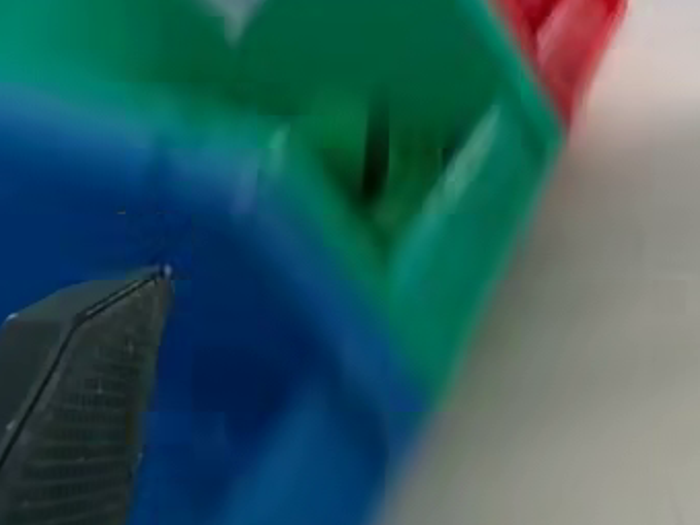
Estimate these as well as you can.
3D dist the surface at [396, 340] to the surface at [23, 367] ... 10.8 centimeters
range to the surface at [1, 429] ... 6.3 centimeters
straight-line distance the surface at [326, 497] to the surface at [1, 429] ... 9.2 centimeters
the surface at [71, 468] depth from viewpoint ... 7.1 centimeters
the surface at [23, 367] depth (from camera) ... 7.0 centimeters
